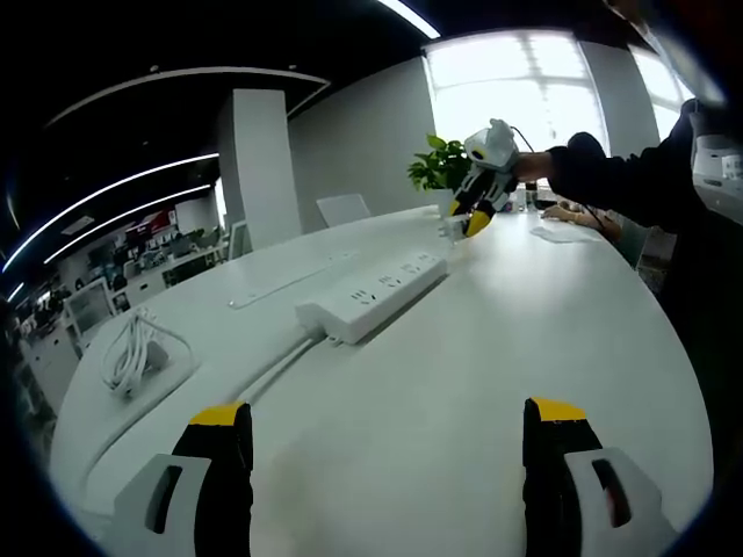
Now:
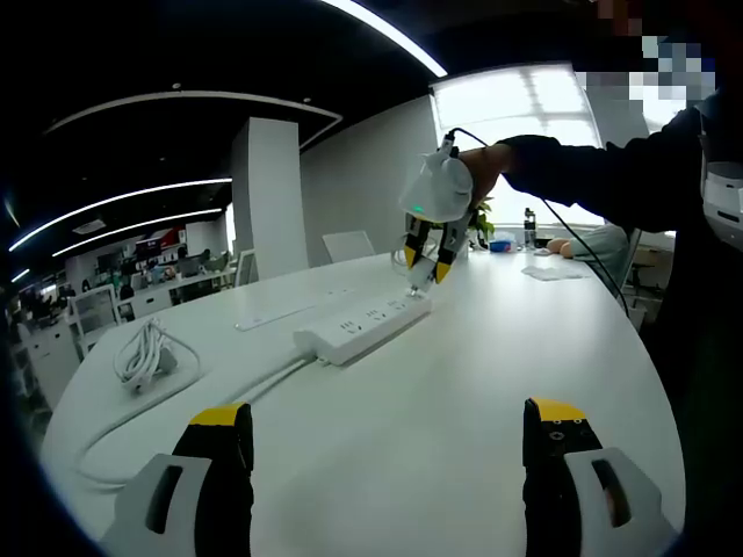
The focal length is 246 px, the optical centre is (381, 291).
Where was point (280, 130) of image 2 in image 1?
[266, 99]
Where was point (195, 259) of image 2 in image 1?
[187, 238]
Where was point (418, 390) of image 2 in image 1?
[452, 370]
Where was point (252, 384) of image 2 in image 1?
[255, 376]
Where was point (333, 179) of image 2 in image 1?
[324, 144]
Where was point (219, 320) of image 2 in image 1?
[213, 299]
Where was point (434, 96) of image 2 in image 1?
[427, 58]
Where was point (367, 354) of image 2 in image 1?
[384, 327]
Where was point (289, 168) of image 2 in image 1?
[278, 137]
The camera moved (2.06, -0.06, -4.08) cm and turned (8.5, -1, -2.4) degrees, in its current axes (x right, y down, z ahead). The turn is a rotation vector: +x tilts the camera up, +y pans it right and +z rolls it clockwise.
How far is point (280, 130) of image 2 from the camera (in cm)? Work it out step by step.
Match in image 1: (266, 99)
Lens distortion: too large to triangulate
Depth by eye ≈ 228.4 cm
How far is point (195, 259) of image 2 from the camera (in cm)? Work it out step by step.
Match in image 1: (187, 238)
Lens distortion: too large to triangulate
Depth by eye ≈ 212.0 cm
